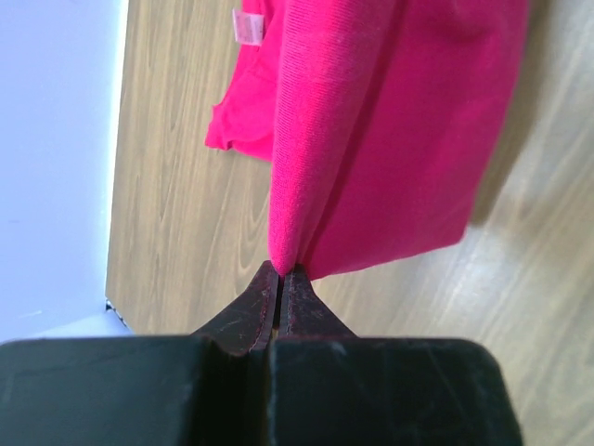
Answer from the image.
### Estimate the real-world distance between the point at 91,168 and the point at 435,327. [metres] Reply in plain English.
My estimate is 0.534 metres.

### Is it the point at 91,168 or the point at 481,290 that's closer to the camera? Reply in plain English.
That would be the point at 481,290.

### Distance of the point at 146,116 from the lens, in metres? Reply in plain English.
0.477 metres.

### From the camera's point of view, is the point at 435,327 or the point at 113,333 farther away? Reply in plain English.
The point at 113,333 is further.

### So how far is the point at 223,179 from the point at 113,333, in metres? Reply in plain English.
Roughly 0.434 metres.

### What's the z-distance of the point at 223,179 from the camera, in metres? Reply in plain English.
Approximately 0.393 metres.

